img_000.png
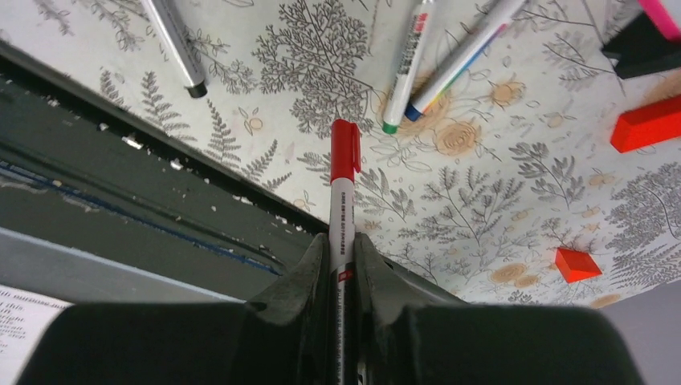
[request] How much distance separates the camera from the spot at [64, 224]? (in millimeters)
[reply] Approx. 233 millimetres
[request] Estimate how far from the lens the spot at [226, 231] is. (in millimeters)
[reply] Approx. 264 millimetres
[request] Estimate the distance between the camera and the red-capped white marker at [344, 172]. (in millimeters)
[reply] Approx. 154 millimetres
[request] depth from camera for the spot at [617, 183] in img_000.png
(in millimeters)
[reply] Approx. 280 millimetres
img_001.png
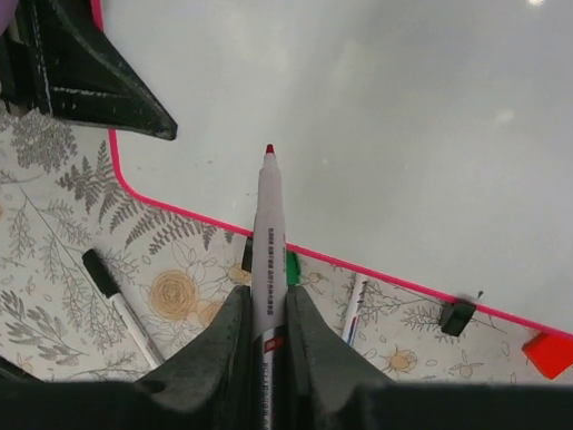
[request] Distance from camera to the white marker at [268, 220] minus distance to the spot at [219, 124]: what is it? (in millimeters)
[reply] Approx. -165 millimetres
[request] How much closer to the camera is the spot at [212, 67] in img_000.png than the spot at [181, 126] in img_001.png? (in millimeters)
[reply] 145 millimetres
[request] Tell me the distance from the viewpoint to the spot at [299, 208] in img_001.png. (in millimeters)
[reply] Approx. 328 millimetres
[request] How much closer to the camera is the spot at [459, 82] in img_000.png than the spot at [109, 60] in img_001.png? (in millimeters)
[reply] 94 millimetres
